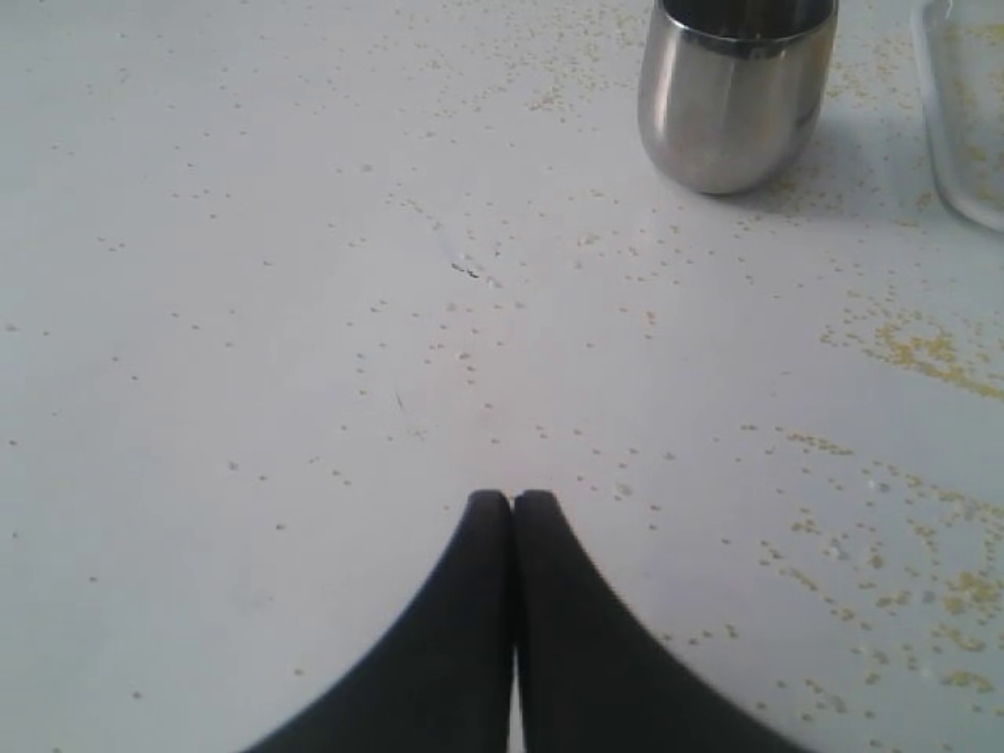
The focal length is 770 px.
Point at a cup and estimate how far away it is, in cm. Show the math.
Pixel: (733, 69)
Opposite edges: (639, 97), (822, 97)
Span in pixels = 822 − 639 = 183 px
True span ≈ 7.1 cm
Depth = focal length × true span ÷ span in pixels = 770 × 7.1 ÷ 183 = 29.9 cm
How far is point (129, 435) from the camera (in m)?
0.28
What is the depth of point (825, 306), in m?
0.29
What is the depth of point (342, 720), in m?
0.06
